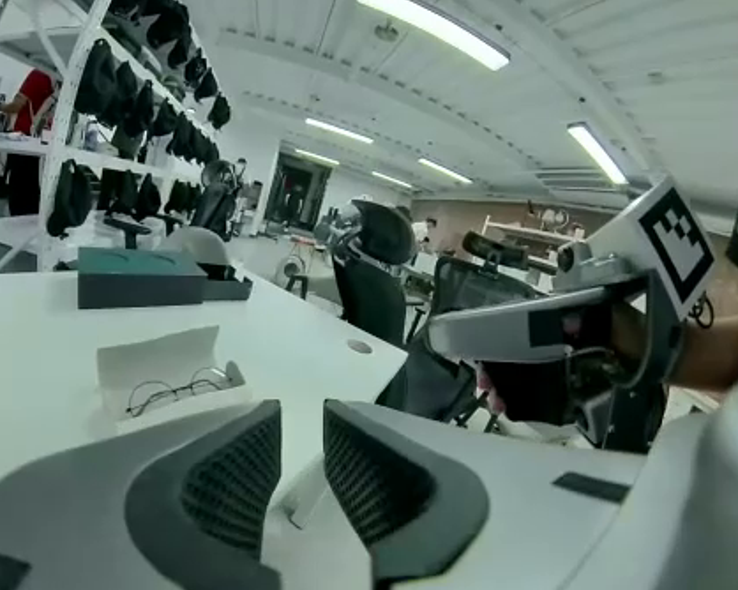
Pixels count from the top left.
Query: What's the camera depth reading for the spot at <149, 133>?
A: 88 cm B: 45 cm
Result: A: 88 cm
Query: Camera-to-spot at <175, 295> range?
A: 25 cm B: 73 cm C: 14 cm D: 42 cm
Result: D: 42 cm
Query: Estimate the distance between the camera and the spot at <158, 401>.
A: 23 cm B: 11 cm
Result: A: 23 cm
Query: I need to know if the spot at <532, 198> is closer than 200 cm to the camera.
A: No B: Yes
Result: A: No
